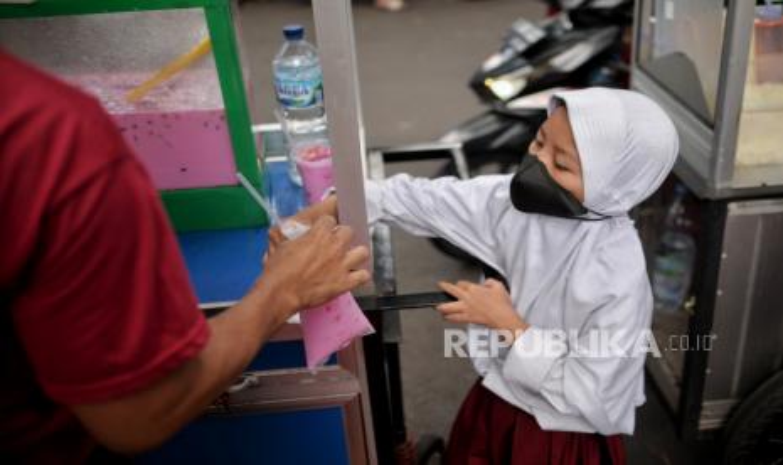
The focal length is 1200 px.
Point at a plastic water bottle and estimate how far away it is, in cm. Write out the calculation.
Location: (298, 91)
Endpoints: (295, 26), (300, 182)
Span in pixels = √((300 − 295)² + (182 − 26)²) = 156 px
True span ≈ 25.1 cm
Distance = focal length × true span / span in pixels = 1200 × 25.1 / 156 = 193.1 cm
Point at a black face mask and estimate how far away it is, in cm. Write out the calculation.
Location: (543, 192)
Endpoints: (516, 174), (586, 218)
Span in pixels = √((586 − 516)² + (218 − 174)²) = 83 px
True span ≈ 11.0 cm
Distance = focal length × true span / span in pixels = 1200 × 11.0 / 83 = 159.0 cm
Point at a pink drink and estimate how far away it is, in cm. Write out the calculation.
Location: (332, 327)
Endpoints: (305, 352), (357, 305)
Span in pixels = √((357 − 305)² + (352 − 305)²) = 70 px
True span ≈ 9.0 cm
Distance = focal length × true span / span in pixels = 1200 × 9.0 / 70 = 154.3 cm
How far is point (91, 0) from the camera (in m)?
1.687
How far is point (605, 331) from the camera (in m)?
1.578
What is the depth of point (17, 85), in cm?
113.7
